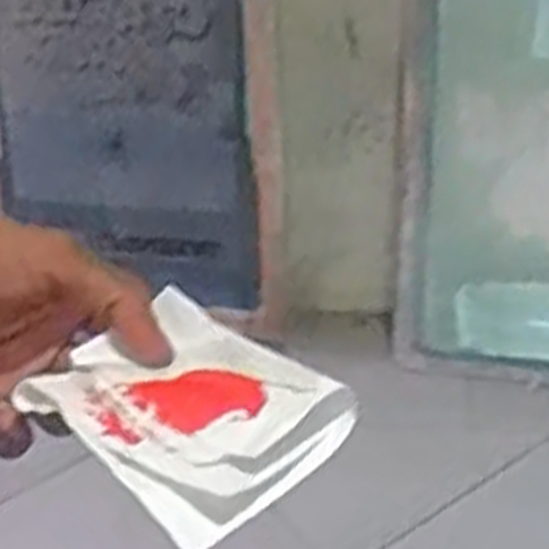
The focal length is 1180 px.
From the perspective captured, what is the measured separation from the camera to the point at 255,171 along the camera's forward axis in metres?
1.623

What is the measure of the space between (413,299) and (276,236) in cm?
21.4

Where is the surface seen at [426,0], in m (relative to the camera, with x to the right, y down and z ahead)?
(0.195, -0.352, 1.512)

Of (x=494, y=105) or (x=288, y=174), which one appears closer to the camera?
(x=494, y=105)

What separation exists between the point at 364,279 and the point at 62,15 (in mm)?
552

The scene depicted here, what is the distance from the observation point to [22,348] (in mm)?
484

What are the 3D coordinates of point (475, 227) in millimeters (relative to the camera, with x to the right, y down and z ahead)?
(279, -66, 1632)

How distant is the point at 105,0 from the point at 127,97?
0.135 meters

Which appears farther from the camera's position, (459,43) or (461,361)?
(461,361)

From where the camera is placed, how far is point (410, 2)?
5.007 feet

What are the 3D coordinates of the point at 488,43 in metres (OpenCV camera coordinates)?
(0.273, -0.295, 1.500)

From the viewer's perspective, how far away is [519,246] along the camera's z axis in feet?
5.418

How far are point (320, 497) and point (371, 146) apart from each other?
49.0 centimetres

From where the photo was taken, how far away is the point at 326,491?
1.550 metres

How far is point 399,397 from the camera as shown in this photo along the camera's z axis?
165.8cm

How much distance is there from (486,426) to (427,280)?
22.2 centimetres

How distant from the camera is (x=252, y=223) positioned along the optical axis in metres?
1.655

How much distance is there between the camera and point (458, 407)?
1.663m

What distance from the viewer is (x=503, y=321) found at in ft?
5.527

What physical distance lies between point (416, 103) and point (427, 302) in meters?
0.281

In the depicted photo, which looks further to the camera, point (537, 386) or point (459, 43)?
point (537, 386)
